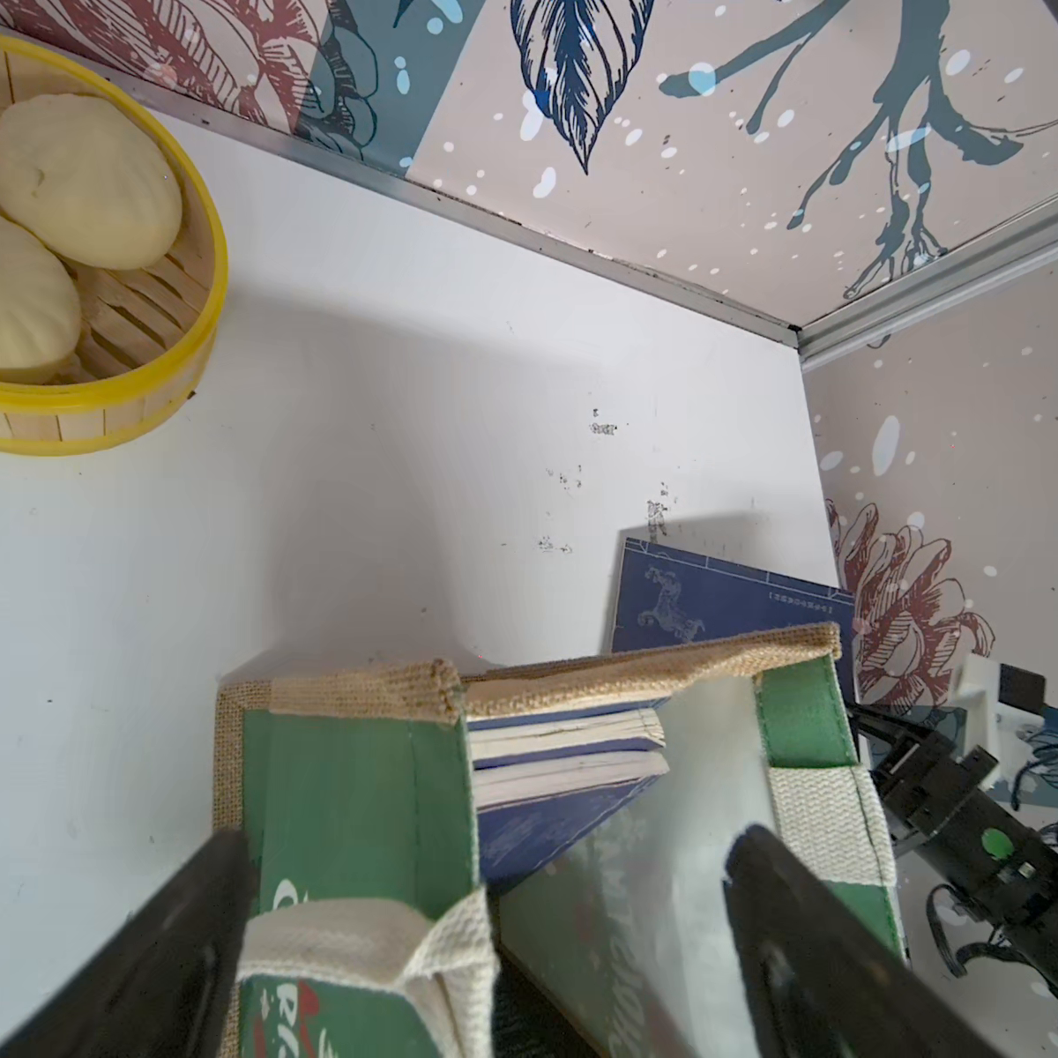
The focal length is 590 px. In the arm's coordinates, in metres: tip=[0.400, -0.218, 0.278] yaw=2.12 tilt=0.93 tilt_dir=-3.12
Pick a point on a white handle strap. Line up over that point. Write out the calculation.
White handle strap: at (375, 945)
Going straight down, the gripper lands at: (202, 758)
Error right in the picture ~ 0.004 m
Error up in the picture ~ -0.025 m
Picture right, in the arm's axes = (cos(yaw), sin(yaw)) = (cos(2.12), sin(2.12)) = (-0.522, 0.853)
Picture up, in the arm's axes = (-sin(yaw), cos(yaw)) = (-0.853, -0.522)
Move = error right * picture right + error up * picture up = 0.004 * (-0.522, 0.853) + (-0.025) * (-0.853, -0.522) = (0.019, 0.016) m
Target = tip + move = (0.400, -0.218) + (0.019, 0.016) = (0.419, -0.202) m
Distance to move = sqrt(0.019**2 + 0.016**2) = 0.025 m
Lined up to begin with (within 0.02 m)? 0.025 >= 0.02, so no
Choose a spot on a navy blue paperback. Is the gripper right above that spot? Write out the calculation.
Navy blue paperback: at (692, 597)
Going straight down, the gripper lands at: (202, 758)
Error right in the picture ~ 0.367 m
Error up in the picture ~ 0.107 m
Picture right, in the arm's axes = (cos(yaw), sin(yaw)) = (cos(2.12), sin(2.12)) = (-0.522, 0.853)
Picture up, in the arm's axes = (-sin(yaw), cos(yaw)) = (-0.853, -0.522)
Move = error right * picture right + error up * picture up = 0.367 * (-0.522, 0.853) + 0.107 * (-0.853, -0.522) = (-0.283, 0.257) m
Target = tip + move = (0.400, -0.218) + (-0.283, 0.257) = (0.117, 0.039) m
Distance to move = sqrt((-0.283)**2 + 0.257**2) = 0.382 m
Lined up (within 0.02 m)? 0.382 >= 0.02, so no
